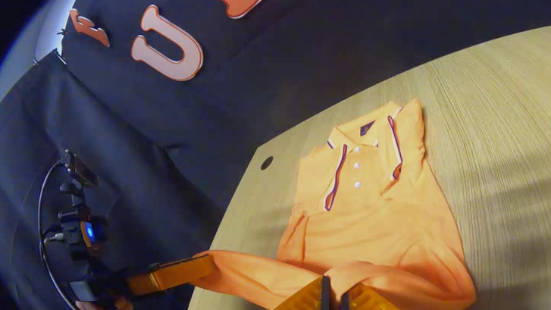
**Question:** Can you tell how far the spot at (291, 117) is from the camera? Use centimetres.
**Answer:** Approximately 80.6 centimetres.

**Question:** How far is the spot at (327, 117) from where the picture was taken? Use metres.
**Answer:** Its depth is about 0.669 metres.

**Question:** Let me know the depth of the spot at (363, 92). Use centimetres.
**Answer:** 61.4 centimetres.

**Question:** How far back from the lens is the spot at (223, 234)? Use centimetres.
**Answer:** Roughly 61.7 centimetres from the viewpoint.

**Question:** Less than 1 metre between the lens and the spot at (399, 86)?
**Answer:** Yes

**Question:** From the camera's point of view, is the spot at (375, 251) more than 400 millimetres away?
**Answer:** No

